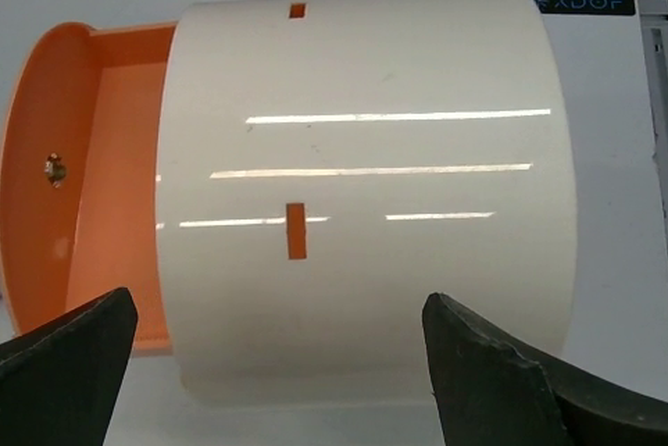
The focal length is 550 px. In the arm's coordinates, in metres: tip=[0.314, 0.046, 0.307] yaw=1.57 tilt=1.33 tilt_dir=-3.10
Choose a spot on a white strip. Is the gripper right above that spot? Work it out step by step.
White strip: pixel (517, 111)
Going straight down, the gripper lands at: (317, 379)
Gap right in the picture ≈ 0.085 m
Gap up in the picture ≈ 0.089 m
Picture right, in the arm's axes = (cos(yaw), sin(yaw)) = (cos(1.57), sin(1.57)) = (0.001, 1.000)
Picture up, in the arm's axes = (-sin(yaw), cos(yaw)) = (-1.000, 0.001)
Move = gap right × picture right + gap up × picture up = 0.085 × (0.001, 1.000) + 0.089 × (-1.000, 0.001) = (-0.089, 0.085) m
New position = tip + move = (0.314, 0.046) + (-0.089, 0.085) = (0.225, 0.131) m
Distance to move = √((-0.089)² + 0.085²) = 0.123 m
Lined up (within 0.02 m)? 0.123 ≥ 0.02, so no
